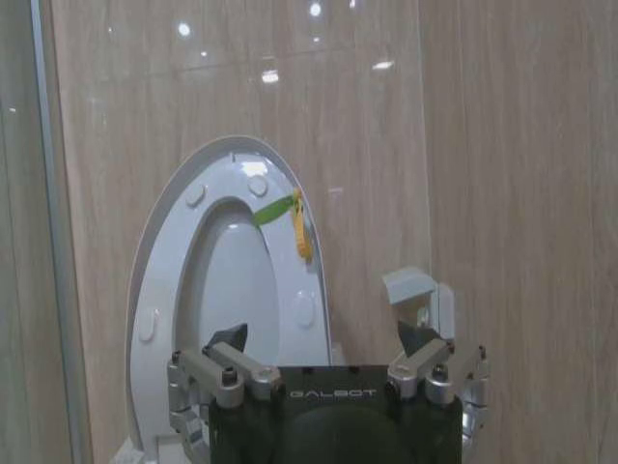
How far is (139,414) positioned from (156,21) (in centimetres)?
81.4

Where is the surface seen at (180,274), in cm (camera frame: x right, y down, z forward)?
(-25.8, 5.6, 61.0)

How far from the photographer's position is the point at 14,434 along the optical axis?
2.686 feet

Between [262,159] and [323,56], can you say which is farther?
[323,56]

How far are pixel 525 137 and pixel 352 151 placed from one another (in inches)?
19.61

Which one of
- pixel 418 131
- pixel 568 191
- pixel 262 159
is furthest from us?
pixel 418 131

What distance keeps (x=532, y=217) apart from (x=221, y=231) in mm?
545

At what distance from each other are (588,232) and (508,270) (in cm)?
16.3

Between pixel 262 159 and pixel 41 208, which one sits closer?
pixel 262 159

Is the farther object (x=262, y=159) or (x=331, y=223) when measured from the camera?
(x=331, y=223)

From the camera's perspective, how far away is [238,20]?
2.935 feet

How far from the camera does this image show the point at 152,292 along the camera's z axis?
606 millimetres

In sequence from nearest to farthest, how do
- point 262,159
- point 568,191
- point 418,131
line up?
point 568,191
point 262,159
point 418,131

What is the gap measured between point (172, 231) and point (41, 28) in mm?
734

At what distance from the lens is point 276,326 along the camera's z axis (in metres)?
0.615

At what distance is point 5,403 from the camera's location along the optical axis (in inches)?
31.35

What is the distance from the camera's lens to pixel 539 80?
40.9cm

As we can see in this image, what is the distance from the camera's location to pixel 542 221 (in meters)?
0.412

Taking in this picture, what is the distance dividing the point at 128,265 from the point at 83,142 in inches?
12.49

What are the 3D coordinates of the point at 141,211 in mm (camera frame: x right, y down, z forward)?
(-507, -56, 926)

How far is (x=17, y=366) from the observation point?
0.824 m

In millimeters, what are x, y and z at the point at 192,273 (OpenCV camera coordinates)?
(-241, 56, 630)

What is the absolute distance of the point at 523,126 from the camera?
0.443 m
